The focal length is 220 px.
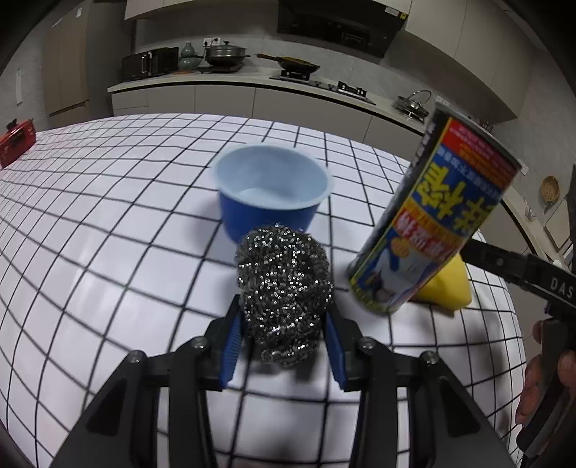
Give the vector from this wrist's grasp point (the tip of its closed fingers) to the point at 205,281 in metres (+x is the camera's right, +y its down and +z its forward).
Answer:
(-0.051, -0.010, 0.010)

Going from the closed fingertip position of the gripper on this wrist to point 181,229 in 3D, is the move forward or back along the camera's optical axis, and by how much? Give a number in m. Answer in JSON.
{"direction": "forward", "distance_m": 0.036}

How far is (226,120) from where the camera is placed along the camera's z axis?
33.8cm

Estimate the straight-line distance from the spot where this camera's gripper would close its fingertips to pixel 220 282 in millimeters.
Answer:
43

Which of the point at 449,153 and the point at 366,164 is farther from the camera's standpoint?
the point at 366,164

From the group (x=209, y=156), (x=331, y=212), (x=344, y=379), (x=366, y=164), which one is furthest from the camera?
(x=366, y=164)

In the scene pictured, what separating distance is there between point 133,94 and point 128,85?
104mm

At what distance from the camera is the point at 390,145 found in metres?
1.31

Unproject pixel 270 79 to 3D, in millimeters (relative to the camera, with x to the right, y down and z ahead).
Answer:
(-73, -1094, 1145)

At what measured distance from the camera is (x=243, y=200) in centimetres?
12.6

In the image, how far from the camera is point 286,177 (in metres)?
0.19

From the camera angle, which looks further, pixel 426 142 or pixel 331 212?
pixel 331 212

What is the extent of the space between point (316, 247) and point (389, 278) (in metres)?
0.05

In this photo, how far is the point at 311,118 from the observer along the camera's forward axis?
1.28 meters

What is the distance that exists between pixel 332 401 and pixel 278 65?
210.4 centimetres

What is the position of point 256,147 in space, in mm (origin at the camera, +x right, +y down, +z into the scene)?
(-22, -84, 175)

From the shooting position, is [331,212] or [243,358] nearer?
[243,358]

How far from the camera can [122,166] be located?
21.4 cm

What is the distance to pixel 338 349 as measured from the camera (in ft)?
0.26

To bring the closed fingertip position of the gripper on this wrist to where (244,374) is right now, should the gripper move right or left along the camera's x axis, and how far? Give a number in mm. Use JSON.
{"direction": "left", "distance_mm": 20}

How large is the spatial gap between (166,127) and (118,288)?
1.006ft

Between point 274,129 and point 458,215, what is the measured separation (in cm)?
32.9

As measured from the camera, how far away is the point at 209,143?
0.27 metres

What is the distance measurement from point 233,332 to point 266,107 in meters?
1.50

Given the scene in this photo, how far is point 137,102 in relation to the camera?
119.3cm

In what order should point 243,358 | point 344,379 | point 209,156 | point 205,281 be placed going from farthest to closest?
point 209,156
point 205,281
point 243,358
point 344,379

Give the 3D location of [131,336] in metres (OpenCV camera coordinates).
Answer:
(-0.093, 0.056, 0.105)
